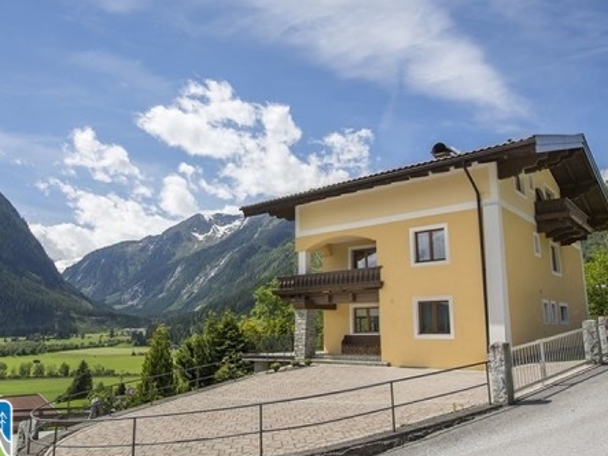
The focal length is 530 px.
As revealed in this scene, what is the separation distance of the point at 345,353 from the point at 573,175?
13.7 meters

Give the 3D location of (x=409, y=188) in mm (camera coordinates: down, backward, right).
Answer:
(-1523, -20680, 4138)

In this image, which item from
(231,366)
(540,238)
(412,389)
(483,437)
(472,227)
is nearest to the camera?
(483,437)

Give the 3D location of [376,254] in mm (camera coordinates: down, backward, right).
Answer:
(1140, -22262, 3075)

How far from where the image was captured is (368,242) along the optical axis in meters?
24.4

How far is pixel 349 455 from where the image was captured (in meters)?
9.29

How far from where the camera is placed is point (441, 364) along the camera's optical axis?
18801mm

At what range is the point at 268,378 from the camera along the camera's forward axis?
66.9 ft

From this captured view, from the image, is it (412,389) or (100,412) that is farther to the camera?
(100,412)

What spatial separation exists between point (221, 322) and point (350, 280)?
1367 cm

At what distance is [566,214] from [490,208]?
5058 mm

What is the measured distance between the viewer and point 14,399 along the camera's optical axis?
60.2 metres

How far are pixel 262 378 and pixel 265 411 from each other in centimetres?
664

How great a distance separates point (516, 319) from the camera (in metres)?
18.3

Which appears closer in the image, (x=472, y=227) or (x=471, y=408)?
(x=471, y=408)

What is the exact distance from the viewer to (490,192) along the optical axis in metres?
18.5

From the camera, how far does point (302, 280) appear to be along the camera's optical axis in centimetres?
2335

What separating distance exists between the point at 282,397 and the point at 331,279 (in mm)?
7227

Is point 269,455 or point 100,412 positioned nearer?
point 269,455

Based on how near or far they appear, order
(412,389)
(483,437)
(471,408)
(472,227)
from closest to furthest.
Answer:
(483,437)
(471,408)
(412,389)
(472,227)

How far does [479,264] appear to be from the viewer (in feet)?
60.1

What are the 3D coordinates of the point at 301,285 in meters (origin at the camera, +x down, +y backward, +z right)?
(2.53, -23.28, -0.12)

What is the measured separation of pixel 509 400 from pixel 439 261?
8.38 metres
